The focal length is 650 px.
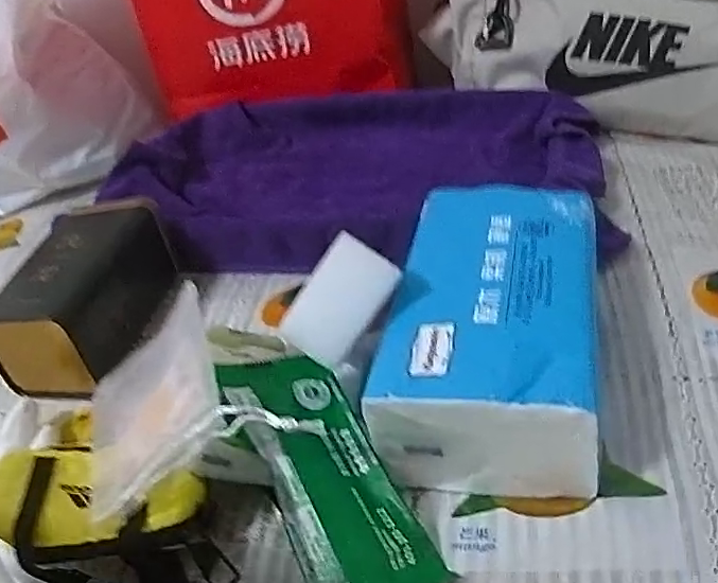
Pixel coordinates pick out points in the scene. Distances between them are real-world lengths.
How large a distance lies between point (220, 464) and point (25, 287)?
0.619ft

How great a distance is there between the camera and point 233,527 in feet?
0.86

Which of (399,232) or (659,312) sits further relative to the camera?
(399,232)

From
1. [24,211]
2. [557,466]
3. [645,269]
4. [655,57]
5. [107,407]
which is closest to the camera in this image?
[557,466]

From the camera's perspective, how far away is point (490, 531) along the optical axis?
24.0 cm

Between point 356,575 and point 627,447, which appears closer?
point 356,575

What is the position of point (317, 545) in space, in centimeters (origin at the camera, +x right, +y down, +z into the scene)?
(-1.6, 8.9, 21.9)

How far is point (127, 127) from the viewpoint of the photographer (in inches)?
23.79

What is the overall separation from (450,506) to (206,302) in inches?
8.65

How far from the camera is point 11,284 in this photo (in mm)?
360

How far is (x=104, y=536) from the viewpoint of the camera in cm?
23.2

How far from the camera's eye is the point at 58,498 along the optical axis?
25.2 cm

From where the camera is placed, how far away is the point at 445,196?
13.43 inches

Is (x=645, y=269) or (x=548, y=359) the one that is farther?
(x=645, y=269)

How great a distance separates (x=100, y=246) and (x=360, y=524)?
0.24m

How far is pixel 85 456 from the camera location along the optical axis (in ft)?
0.93

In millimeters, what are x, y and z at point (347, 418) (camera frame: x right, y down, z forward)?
(-5, 53, 271)

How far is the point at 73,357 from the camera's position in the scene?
336 mm

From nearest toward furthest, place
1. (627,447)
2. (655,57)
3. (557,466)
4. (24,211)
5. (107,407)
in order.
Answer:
(557,466) → (627,447) → (107,407) → (655,57) → (24,211)

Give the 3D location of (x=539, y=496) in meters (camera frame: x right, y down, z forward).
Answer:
(0.073, 0.083, 0.249)

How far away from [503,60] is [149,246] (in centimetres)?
31.7

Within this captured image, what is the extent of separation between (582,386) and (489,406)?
0.114 ft

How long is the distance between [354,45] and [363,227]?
23.6 centimetres
